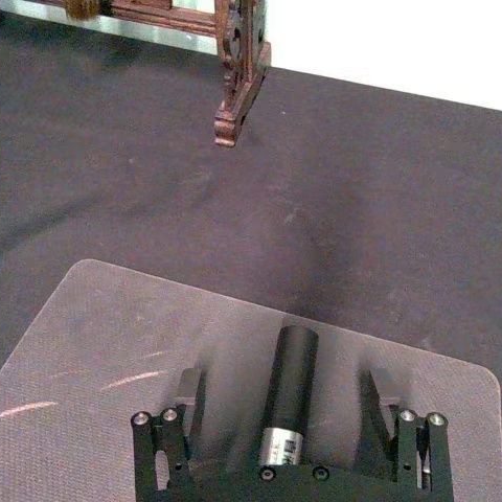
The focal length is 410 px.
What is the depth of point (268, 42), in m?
0.317
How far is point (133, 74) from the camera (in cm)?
32.5
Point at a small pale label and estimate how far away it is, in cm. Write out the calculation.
Pixel: (281, 449)
Edges: (262, 446), (299, 451)
Size in pixels = sqrt((299 - 262)**2 + (451 - 446)**2) = 37 px
True size ~ 1.6 cm
Distance = focal length * true size / size in pixels = 410 * 1.6 / 37 = 17.7 cm
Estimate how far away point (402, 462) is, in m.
0.122
